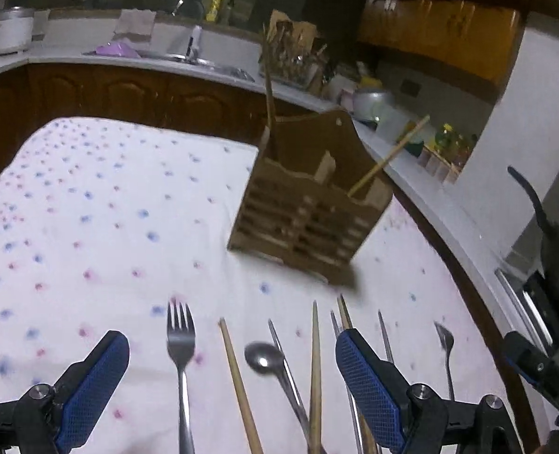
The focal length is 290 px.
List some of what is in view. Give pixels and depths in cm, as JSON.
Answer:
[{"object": "tablecloth", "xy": [65, 245], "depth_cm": 22.9}, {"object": "holder", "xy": [310, 214], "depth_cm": 30.0}]

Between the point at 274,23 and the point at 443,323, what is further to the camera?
the point at 274,23

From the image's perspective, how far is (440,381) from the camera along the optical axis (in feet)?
0.941

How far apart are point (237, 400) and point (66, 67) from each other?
4.505 ft

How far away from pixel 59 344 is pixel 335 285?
11.94 inches

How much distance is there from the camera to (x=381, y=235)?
0.518 metres

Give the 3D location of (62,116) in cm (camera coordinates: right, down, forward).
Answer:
(-95.4, -54.6, 97.8)

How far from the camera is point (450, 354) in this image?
1.100 ft

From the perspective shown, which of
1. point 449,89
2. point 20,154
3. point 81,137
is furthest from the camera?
point 449,89

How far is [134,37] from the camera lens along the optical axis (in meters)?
1.259

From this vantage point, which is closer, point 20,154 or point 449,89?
point 20,154

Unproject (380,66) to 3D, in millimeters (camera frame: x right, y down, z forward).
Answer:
(761, -1144, 1756)

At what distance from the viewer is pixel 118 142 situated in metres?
0.430

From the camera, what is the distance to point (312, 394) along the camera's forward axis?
22.0 cm

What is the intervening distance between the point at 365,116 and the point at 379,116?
3.49 inches

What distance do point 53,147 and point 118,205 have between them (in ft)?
0.680

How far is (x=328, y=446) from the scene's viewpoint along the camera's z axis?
184 millimetres

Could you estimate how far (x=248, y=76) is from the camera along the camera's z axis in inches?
51.96
